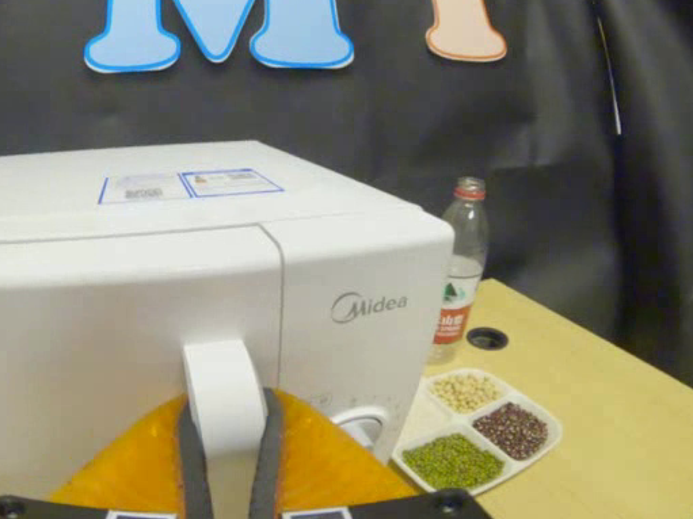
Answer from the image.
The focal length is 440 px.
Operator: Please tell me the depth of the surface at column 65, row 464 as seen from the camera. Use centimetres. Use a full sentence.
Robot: The z-distance from the camera to the surface at column 65, row 464 is 13.5 centimetres.
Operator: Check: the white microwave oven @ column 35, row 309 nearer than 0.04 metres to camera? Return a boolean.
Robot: false
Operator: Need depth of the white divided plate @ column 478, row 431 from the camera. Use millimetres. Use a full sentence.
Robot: The white divided plate @ column 478, row 431 has a depth from the camera of 375 millimetres.
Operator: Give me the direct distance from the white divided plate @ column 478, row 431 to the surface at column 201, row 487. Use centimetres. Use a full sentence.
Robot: The distance separating the white divided plate @ column 478, row 431 and the surface at column 201, row 487 is roughly 35.3 centimetres.
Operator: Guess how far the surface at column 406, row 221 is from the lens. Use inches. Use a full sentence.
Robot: The distance from the camera to the surface at column 406, row 221 is 6.6 inches.
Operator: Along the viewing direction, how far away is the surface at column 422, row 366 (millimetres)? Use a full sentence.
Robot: From the lens, the surface at column 422, row 366 is about 197 millimetres away.
